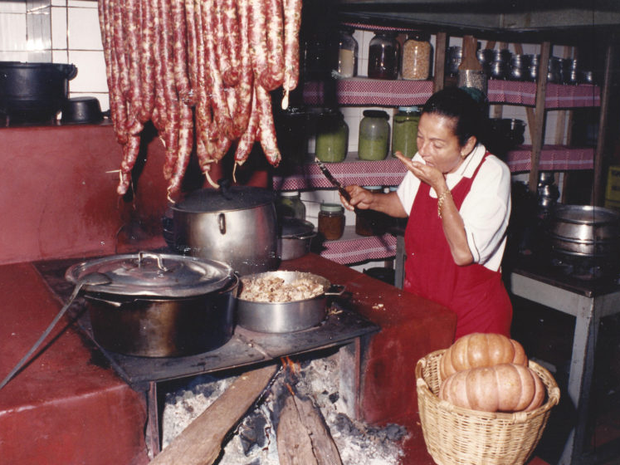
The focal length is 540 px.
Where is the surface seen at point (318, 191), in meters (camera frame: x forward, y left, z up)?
(5.25, -0.08, 0.40)

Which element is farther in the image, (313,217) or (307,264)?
(313,217)

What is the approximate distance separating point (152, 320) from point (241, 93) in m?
0.83

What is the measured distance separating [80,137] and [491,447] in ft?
8.29

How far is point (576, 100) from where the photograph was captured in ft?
18.9

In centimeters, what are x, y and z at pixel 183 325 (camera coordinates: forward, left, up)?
(176, 41, -30)

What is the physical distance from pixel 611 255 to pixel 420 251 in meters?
1.22

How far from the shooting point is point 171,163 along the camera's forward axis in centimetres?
260

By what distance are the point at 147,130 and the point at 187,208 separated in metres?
1.12

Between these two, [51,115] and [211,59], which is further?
[51,115]

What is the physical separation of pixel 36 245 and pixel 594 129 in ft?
19.7

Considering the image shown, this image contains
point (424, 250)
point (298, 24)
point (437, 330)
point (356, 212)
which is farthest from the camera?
point (356, 212)

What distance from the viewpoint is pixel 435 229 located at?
289 cm

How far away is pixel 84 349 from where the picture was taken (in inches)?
77.5

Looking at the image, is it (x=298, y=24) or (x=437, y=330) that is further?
(x=437, y=330)

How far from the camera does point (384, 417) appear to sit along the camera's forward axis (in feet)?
7.38

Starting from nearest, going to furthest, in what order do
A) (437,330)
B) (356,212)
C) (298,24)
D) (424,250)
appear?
(298,24), (437,330), (424,250), (356,212)

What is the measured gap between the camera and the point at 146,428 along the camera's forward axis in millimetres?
1773

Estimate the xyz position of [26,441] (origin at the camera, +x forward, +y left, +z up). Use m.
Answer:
(1.57, 0.82, -0.60)

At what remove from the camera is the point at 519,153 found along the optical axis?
5401 millimetres

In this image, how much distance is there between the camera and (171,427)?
2.07m

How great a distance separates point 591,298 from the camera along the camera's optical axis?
2.98m

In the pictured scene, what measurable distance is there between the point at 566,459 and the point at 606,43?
421 cm
